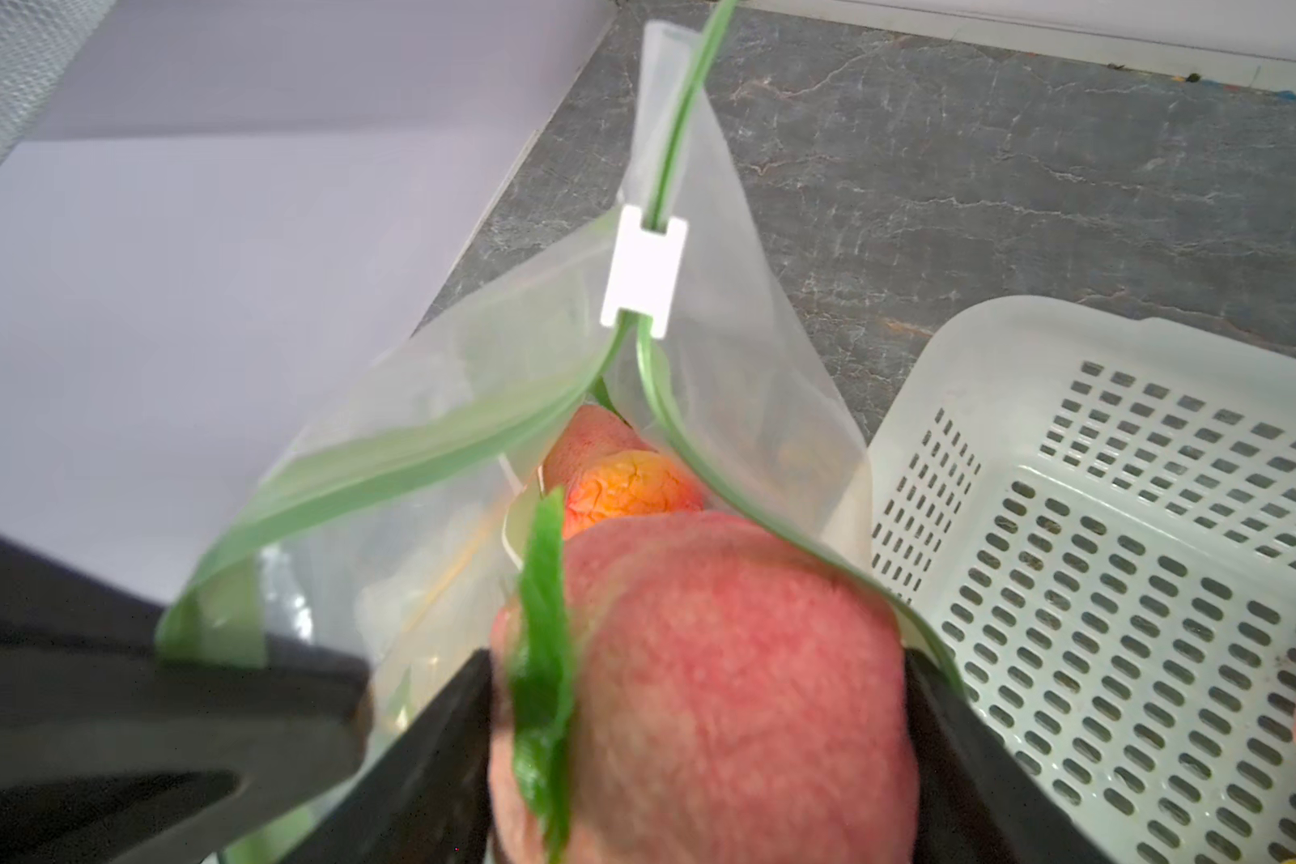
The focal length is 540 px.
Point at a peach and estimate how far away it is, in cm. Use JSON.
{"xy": [716, 687], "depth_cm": 6.6}
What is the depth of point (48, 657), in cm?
6.6
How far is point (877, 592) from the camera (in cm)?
8.3
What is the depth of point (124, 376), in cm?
44.9
